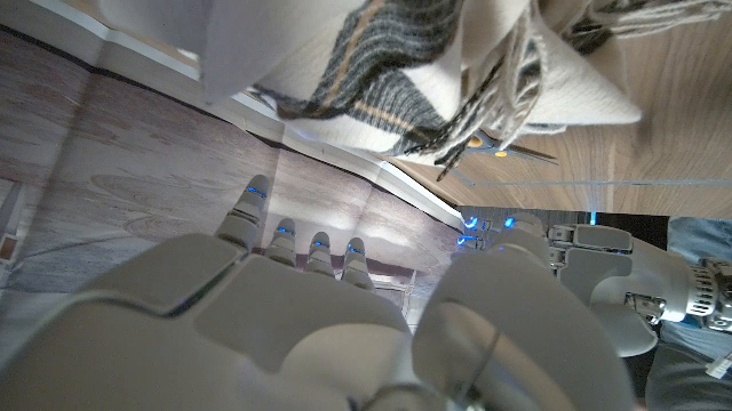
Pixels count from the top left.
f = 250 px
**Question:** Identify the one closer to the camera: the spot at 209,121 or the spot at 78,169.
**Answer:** The spot at 78,169

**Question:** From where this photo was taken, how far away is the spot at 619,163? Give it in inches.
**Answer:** Around 14.9 inches

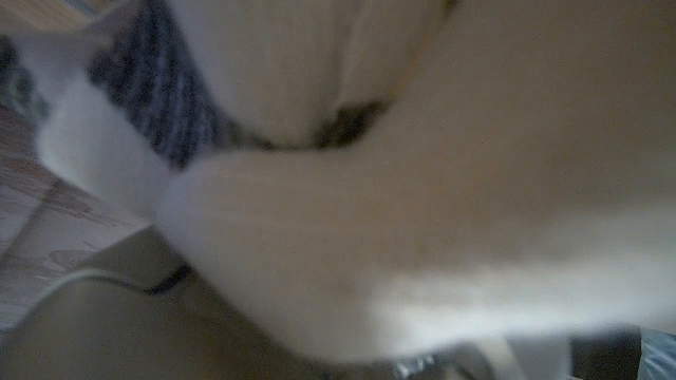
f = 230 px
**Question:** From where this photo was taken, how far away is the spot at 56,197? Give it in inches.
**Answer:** Around 10.7 inches

